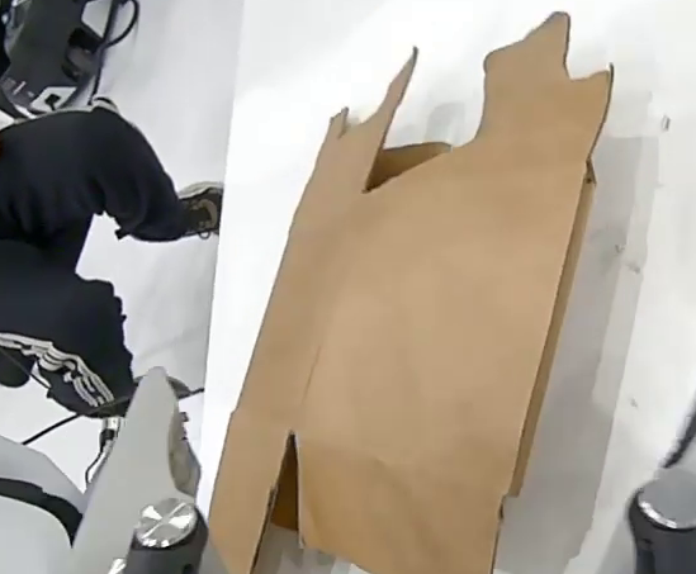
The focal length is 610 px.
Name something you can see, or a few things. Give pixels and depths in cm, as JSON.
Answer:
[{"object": "carton", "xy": [435, 309], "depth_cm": 16.1}]

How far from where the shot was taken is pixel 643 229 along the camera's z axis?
0.168 m

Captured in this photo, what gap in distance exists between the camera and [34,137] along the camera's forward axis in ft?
3.403

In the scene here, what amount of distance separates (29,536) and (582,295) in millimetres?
316

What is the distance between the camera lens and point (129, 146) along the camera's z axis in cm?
104.7

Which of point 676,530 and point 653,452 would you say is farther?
point 653,452

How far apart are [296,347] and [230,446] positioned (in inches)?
2.10

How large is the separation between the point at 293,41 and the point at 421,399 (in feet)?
0.843

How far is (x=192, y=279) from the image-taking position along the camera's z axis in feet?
5.621

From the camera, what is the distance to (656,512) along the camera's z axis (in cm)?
7.8

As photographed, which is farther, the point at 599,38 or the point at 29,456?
the point at 29,456

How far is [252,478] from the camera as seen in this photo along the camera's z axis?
0.663 ft

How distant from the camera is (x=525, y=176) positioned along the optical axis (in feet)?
0.512

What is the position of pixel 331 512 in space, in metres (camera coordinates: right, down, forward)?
(-0.007, 0.065, 0.171)

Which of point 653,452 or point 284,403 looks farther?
point 284,403

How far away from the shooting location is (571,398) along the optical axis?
0.547 feet

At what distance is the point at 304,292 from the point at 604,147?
4.36 inches

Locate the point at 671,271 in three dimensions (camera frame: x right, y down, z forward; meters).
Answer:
(0.087, -0.004, 0.157)
